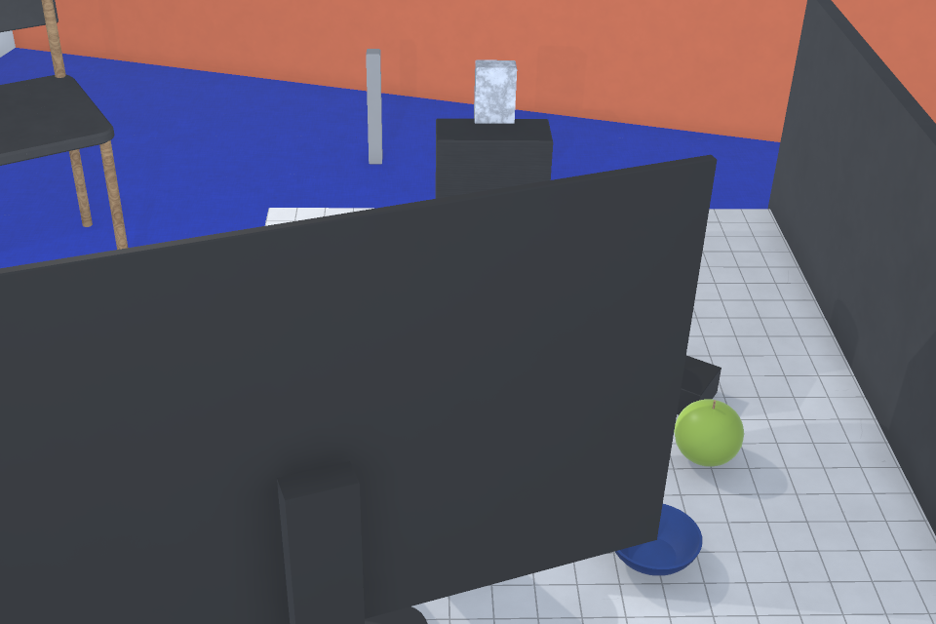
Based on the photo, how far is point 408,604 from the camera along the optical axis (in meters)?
0.983

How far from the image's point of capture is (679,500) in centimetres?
125.1

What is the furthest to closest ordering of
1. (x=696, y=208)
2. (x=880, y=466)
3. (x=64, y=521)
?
(x=880, y=466) → (x=696, y=208) → (x=64, y=521)

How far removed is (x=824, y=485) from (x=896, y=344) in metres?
0.181

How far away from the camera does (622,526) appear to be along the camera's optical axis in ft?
3.376

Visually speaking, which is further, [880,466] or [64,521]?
[880,466]

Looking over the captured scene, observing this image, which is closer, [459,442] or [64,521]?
[64,521]

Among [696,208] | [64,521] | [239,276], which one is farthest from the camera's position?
[696,208]

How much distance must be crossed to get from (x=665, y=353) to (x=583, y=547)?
20.4 centimetres

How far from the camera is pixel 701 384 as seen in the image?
53.41 inches

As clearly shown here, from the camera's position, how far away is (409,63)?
415.7 centimetres

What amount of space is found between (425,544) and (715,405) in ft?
1.462

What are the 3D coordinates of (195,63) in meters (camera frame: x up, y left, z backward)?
(0.919, 1.009, -4.366)

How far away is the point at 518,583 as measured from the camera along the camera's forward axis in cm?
114.9

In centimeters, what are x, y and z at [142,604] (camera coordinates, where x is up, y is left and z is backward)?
(-21.8, 24.2, -87.7)

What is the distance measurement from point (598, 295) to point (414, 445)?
0.177 m

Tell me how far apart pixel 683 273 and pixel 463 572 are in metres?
0.313

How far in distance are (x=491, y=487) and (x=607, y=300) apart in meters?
0.183

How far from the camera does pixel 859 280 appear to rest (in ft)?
4.678

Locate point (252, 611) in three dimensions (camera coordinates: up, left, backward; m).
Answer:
(-0.235, 0.169, -0.922)

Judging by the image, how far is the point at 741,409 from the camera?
1.383 metres

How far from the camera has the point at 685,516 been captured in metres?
1.188

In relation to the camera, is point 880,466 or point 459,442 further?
point 880,466
